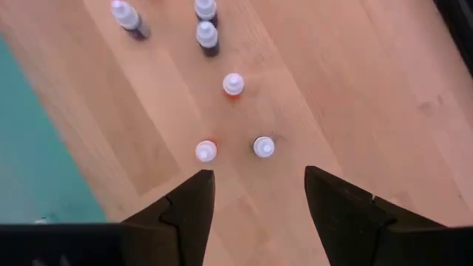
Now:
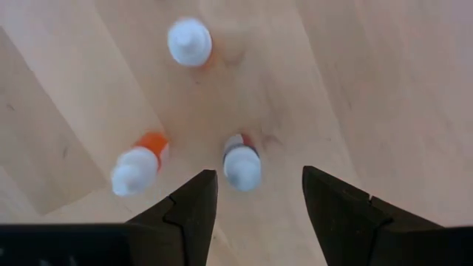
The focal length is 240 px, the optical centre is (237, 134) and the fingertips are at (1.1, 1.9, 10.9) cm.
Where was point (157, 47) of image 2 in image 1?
[211, 89]
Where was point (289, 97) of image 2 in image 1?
[287, 112]
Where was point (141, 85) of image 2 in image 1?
[202, 110]
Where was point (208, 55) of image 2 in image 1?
[243, 89]
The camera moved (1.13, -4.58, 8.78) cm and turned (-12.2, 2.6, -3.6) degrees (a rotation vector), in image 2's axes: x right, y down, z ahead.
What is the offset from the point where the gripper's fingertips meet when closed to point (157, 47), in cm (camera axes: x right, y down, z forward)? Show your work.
In image 1: (211, 89)
Lens distortion: small
With the camera's turn undone = (211, 89) rotated by (12.2, -2.6, 3.6) degrees = (203, 31)
Shift in x = 203 - 157 = 46 px
Pixels from centre = 203 - 237 = -34 px
Depth = (focal length * move right - pixels from centre * move ahead) / shift = (240 * 1.13 - (-34) * 8.78) / 46 = (271.2 - (-298.52)) / 46 = 569.72 / 46 = 12.4 cm
Right of the camera = (x - centre x) * depth / focal length = (157 - 237) * 12.4 / 240 = -4.1 cm
Down from the camera = (y - centre y) * depth / focal length = (47 - 134) * 12.4 / 240 = -4.5 cm
Offset = (right, down, depth) - fingertips = (-4.1, -4.5, 12.4) - (1.1, 1.9, 10.9) = (-5.2, -6.4, 1.5) cm
Between the fingers? no
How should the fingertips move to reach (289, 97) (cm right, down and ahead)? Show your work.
In image 1: (287, 112)
Lens distortion: small
With the camera's turn undone = (287, 112) rotated by (12.2, -2.6, 3.6) degrees = (281, 62)
Shift in y = 62 - 97 = -35 px
Pixels from centre = 62 - 134 = -72 px
Depth = (focal length * move down - pixels from centre * move ahead) / shift = (240 * (-4.58) - (-72) * 8.78) / (-35) = (-1099.2 - (-632.16)) / (-35) = -467.04 / (-35) = 13.3 cm
Right of the camera = (x - centre x) * depth / focal length = (289 - 237) * 13.3 / 240 = 2.9 cm
Down from the camera = (y - centre y) * depth / focal length = (97 - 134) * 13.3 / 240 = -2.1 cm
Offset = (right, down, depth) - fingertips = (2.9, -2.1, 13.3) - (1.1, 1.9, 10.9) = (1.8, -4.0, 2.4) cm
Between the fingers? no
